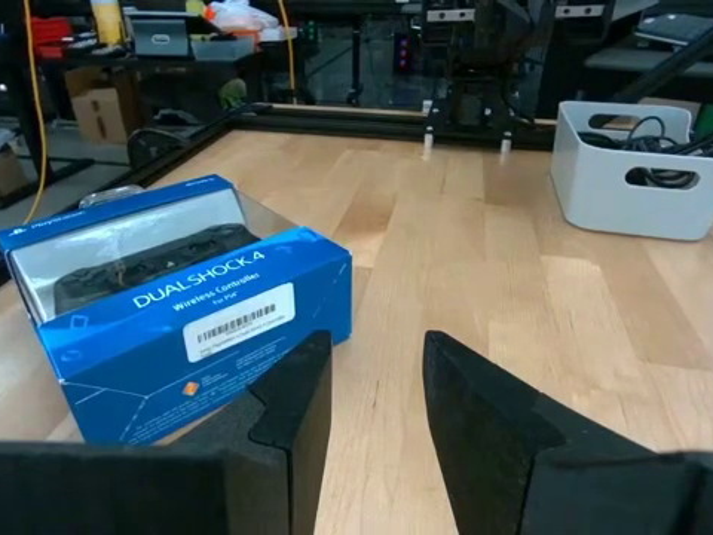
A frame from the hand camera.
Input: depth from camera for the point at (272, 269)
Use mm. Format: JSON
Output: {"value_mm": 280}
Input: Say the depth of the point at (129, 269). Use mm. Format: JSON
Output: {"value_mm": 307}
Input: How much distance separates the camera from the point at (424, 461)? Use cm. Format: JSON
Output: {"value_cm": 25.0}
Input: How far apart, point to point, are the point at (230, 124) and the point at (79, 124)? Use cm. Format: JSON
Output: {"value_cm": 330.5}
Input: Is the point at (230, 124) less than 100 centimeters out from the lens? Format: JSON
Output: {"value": true}
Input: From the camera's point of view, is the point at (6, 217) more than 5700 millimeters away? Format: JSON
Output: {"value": false}
